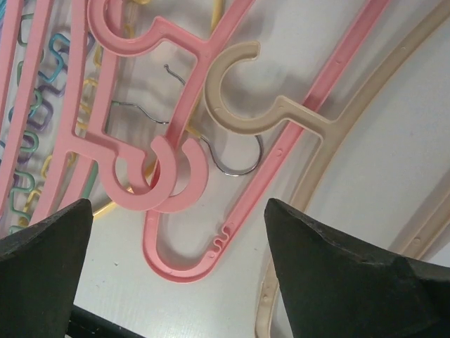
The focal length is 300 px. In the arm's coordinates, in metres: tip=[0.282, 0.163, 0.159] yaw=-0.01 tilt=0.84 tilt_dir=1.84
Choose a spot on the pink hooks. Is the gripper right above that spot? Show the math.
Pink hooks: pixel (156, 175)
Spot straight below the gripper: (226, 172)
Offset right in the picture ≈ -0.061 m
Offset up in the picture ≈ -0.002 m
Picture right, in the arm's axes = (cos(yaw), sin(yaw)) = (cos(-0.01), sin(-0.01)) = (1.000, -0.010)
Picture up, in the arm's axes = (-sin(yaw), cos(yaw)) = (0.010, 1.000)
Move = offset right × picture right + offset up × picture up = -0.061 × (1.000, -0.010) + (-0.002) × (0.010, 1.000) = (-0.061, -0.001) m
New position = tip + move = (0.282, 0.163) + (-0.061, -0.001) = (0.221, 0.162) m
Distance to move = √((-0.061)² + (-0.001)²) = 0.061 m
Lined up (within 0.02 m)? 0.061 ≥ 0.02, so no
